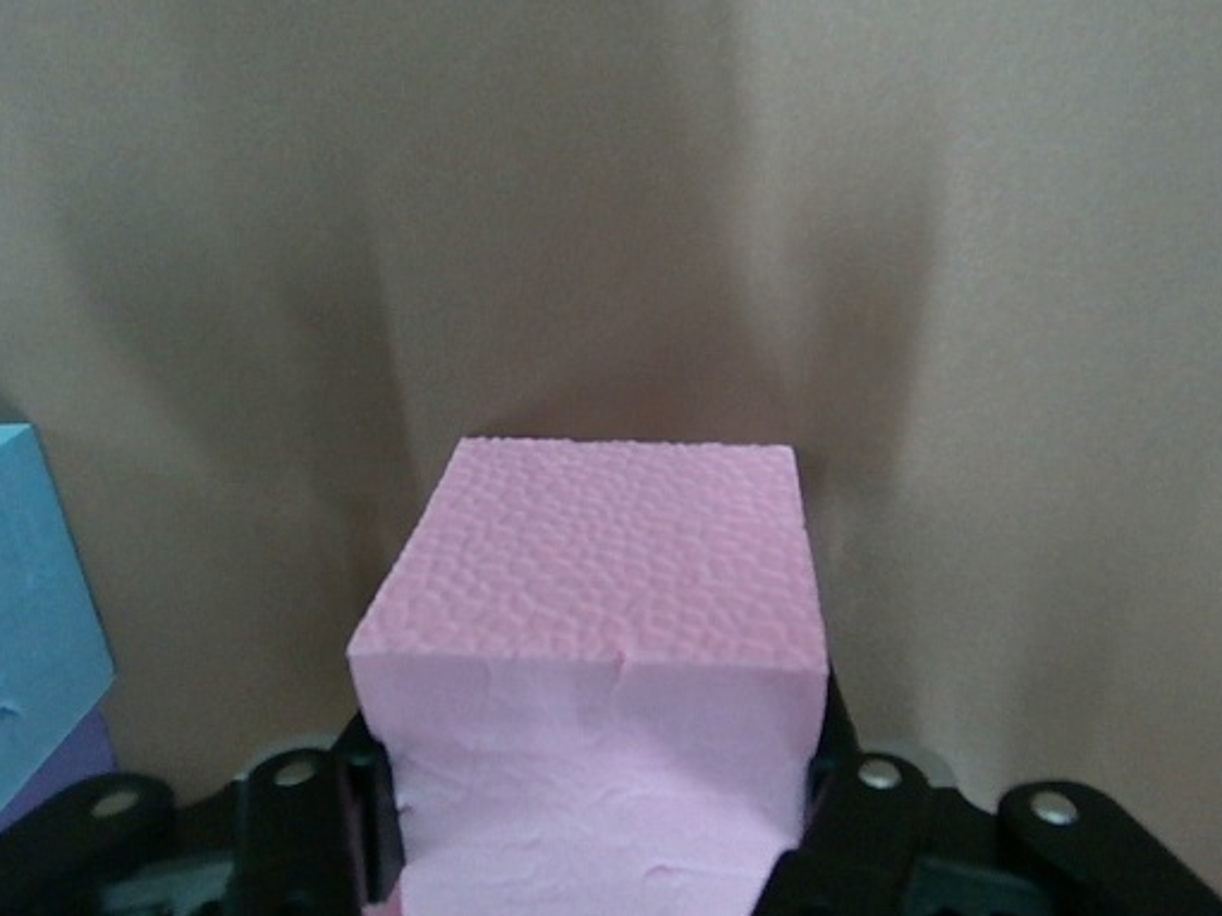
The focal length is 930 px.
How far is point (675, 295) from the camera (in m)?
0.16
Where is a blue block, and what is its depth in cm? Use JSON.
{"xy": [3, 646], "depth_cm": 16.6}
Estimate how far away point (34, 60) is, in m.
0.15
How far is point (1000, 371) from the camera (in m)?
0.16
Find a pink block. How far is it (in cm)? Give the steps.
Pixel: (587, 649)
Endpoints: (357, 687), (823, 687)
Size in the image = 823 - 357 = 466 px
True size ≈ 5.9 cm
Distance from the camera = focal length × true size / size in the image = 930 × 5.9 / 466 = 11.8 cm
